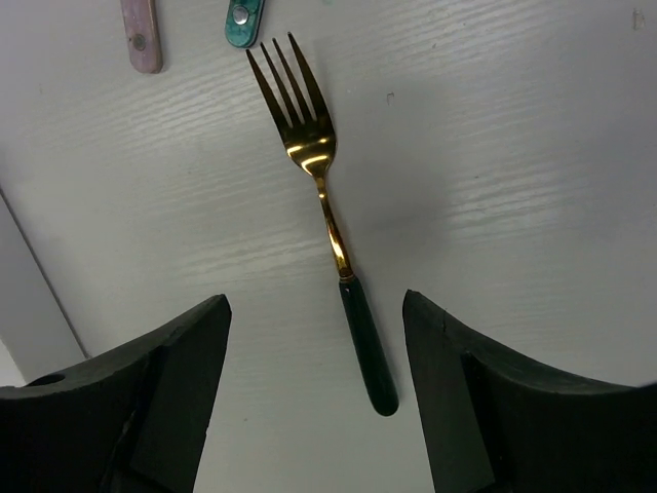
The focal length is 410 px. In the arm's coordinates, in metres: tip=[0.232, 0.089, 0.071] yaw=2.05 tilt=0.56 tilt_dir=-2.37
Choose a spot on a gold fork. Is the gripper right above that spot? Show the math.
Gold fork: pixel (309, 138)
Going straight down, the gripper lands at: (337, 256)
Error right in the image ≈ -0.012 m
Error up in the image ≈ 0.055 m
Image right, in the arm's axes = (cos(yaw), sin(yaw)) = (cos(2.05), sin(2.05)) = (-0.461, 0.887)
Image up, in the arm's axes = (-sin(yaw), cos(yaw)) = (-0.887, -0.461)
Move = error right × image right + error up × image up = -0.012 × (-0.461, 0.887) + 0.055 × (-0.887, -0.461) = (-0.043, -0.036) m
New position = tip + move = (0.232, 0.089) + (-0.043, -0.036) = (0.189, 0.053) m
Length of the move = √((-0.043)² + (-0.036)²) = 0.056 m
Lined up (within 0.02 m)? 0.056 ≥ 0.02, so no
